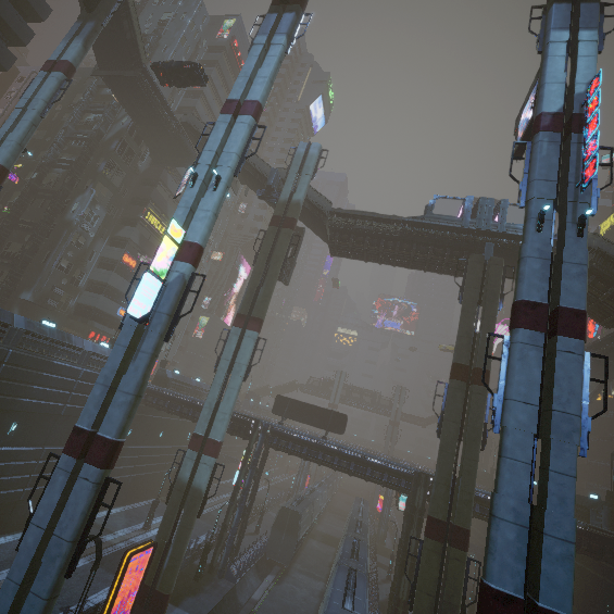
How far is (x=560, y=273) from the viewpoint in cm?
1301

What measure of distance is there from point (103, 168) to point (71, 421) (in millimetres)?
26415

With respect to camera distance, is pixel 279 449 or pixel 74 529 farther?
pixel 279 449

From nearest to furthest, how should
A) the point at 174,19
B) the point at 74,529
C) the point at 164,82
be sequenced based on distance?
the point at 74,529, the point at 164,82, the point at 174,19

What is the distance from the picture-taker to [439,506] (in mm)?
19739

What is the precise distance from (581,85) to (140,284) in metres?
20.8

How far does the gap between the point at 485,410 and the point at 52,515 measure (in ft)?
72.5

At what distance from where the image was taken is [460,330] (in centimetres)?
2316

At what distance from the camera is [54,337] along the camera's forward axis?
2432cm

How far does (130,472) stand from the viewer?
113 feet

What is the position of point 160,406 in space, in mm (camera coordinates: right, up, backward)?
(-14108, -9593, -32763)

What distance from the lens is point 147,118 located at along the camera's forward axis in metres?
37.2

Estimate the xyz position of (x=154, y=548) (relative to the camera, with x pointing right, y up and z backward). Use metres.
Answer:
(-8.16, -12.90, -18.20)

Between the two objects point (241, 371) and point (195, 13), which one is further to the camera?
point (195, 13)

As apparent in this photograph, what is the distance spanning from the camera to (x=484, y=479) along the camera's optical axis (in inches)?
2243

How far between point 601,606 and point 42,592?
111 ft

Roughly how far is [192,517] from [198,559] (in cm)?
1057

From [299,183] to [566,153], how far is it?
1949 cm

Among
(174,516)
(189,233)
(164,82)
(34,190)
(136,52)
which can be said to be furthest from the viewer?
(34,190)

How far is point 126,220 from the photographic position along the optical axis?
42.4 metres

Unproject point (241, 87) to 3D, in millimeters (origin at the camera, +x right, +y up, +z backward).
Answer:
(-3700, 12319, -19518)

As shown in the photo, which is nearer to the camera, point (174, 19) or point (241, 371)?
point (241, 371)

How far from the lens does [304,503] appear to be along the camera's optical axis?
41.4m
